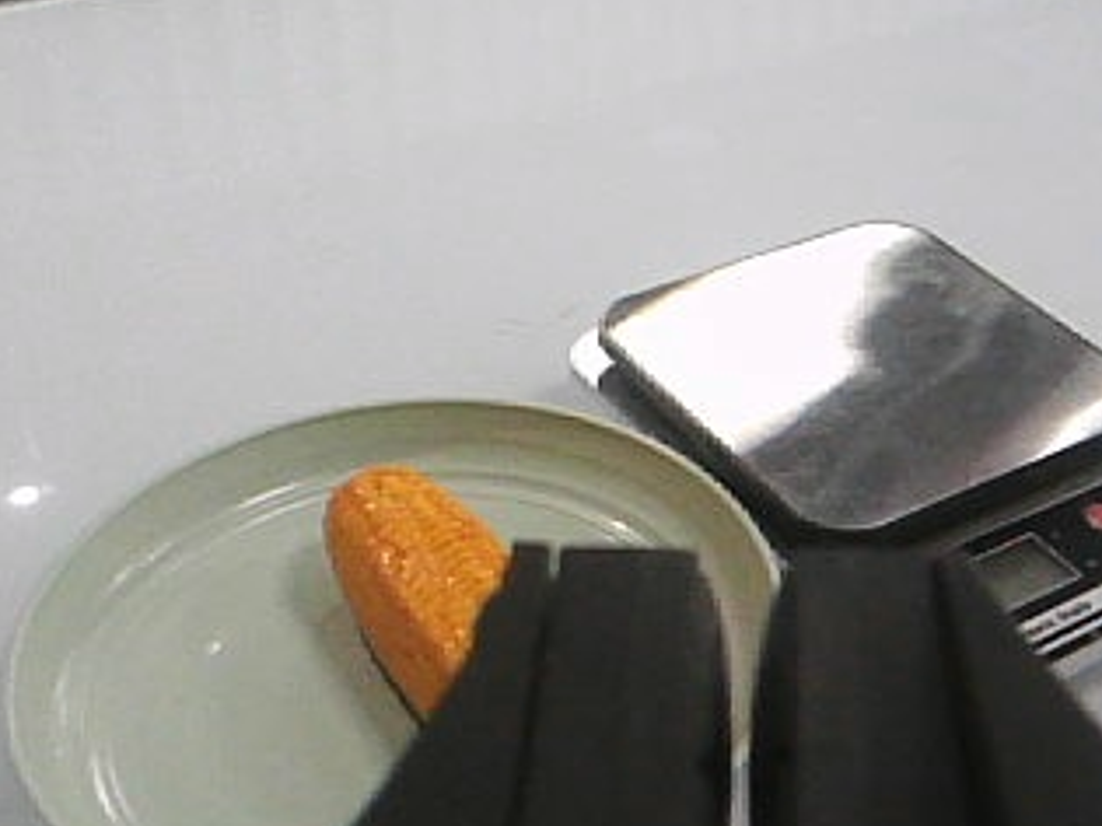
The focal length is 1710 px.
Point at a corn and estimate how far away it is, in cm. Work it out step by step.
Position in the image: (418, 565)
Edges: (360, 624), (471, 513)
Apparent size = √((471 − 360)² + (624 − 513)²) = 157 px
Actual size ≈ 4.0 cm
Depth = focal length × actual size / apparent size = 1710 × 4.0 / 157 = 43.6 cm
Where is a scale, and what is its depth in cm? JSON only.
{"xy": [855, 372], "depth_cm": 54.0}
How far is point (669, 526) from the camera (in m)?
0.502
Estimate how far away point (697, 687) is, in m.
0.095
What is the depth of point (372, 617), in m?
0.450
